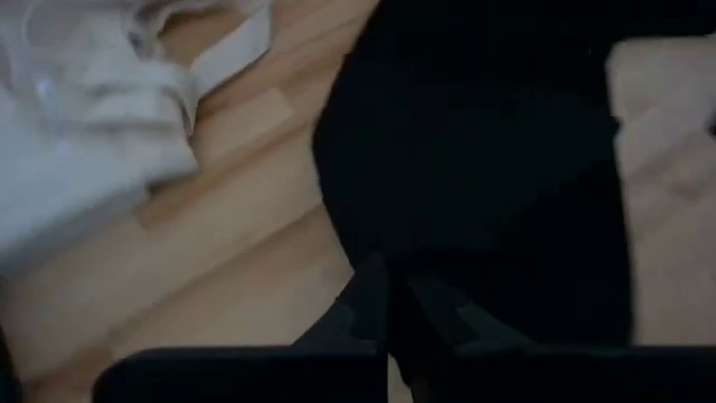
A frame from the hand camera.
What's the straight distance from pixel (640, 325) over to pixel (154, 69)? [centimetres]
~47.7 centimeters
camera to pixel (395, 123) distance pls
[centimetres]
~35.3 centimeters
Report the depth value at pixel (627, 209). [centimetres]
~33.4 centimeters
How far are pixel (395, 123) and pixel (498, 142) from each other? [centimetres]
~10.1 centimeters
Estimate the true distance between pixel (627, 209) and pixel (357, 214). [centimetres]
~25.1 centimeters
